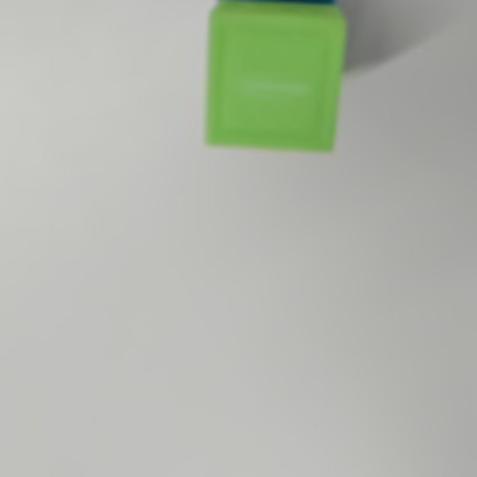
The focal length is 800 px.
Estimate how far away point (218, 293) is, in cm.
45.6
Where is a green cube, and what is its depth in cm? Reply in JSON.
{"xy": [277, 52], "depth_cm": 31.2}
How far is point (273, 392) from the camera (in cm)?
47.5
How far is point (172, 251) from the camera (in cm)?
44.9
